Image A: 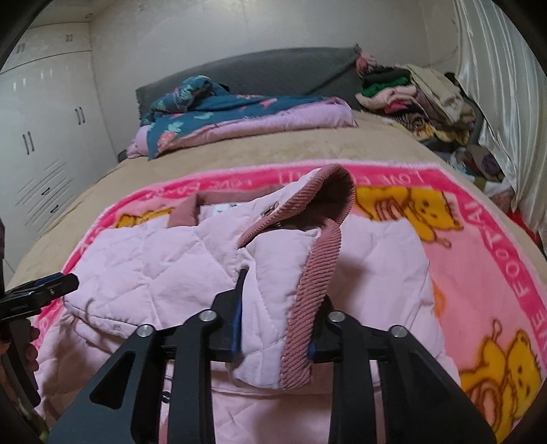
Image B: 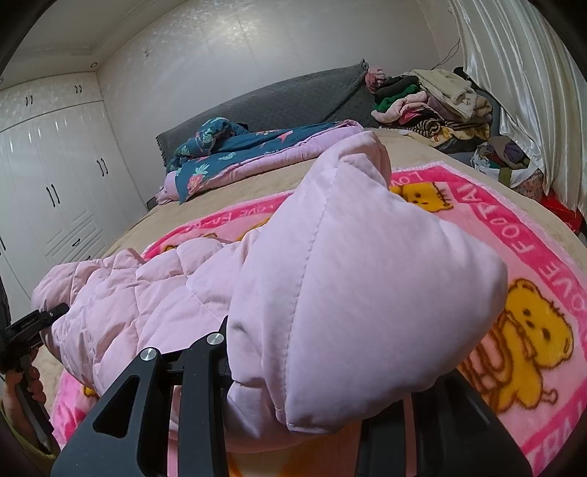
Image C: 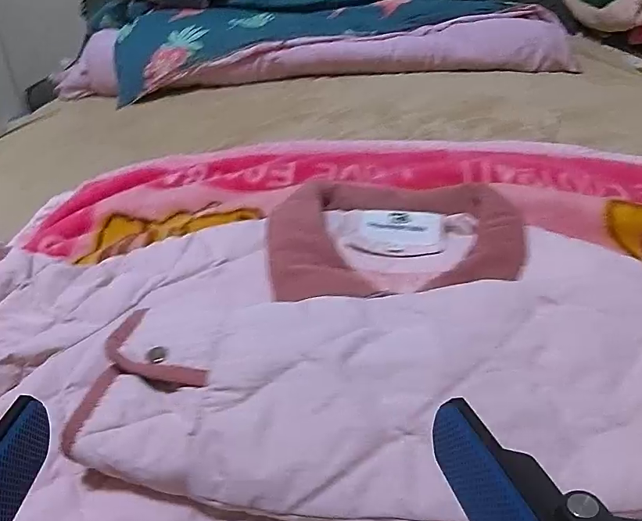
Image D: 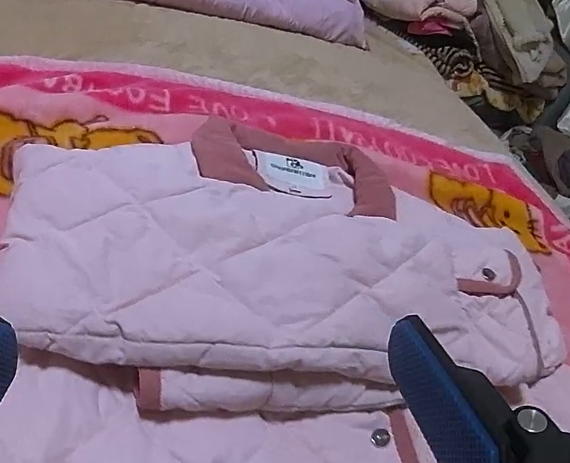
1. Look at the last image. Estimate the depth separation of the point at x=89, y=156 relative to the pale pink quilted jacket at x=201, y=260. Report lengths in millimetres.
Approximately 47 mm
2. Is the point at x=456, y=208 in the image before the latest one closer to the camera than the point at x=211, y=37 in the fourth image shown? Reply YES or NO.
YES
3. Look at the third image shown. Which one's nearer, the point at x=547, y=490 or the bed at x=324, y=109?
The point at x=547, y=490
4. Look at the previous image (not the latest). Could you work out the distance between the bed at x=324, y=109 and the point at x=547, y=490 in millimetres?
Approximately 881 mm
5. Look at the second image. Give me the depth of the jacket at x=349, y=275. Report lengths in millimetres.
Approximately 53 mm
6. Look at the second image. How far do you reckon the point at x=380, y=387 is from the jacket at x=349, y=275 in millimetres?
Approximately 30 mm
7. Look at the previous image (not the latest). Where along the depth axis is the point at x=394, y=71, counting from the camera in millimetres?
Approximately 1069 mm
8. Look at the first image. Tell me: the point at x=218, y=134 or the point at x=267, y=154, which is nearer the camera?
The point at x=267, y=154
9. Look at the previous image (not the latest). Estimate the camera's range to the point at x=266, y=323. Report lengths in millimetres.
Approximately 306 mm
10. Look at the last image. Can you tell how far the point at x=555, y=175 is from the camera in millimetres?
Approximately 1521 mm
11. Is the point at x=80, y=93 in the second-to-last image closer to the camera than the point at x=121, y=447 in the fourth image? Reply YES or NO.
NO
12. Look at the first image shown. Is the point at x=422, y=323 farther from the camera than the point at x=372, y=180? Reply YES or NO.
NO
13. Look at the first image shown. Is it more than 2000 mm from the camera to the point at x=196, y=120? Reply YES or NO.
NO
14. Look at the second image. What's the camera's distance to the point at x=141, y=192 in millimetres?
Approximately 2408 mm
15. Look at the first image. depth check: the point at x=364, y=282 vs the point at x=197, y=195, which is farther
The point at x=197, y=195
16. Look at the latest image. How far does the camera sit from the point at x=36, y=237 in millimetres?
Approximately 260 mm
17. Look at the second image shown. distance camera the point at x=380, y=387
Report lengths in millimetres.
Approximately 43 mm
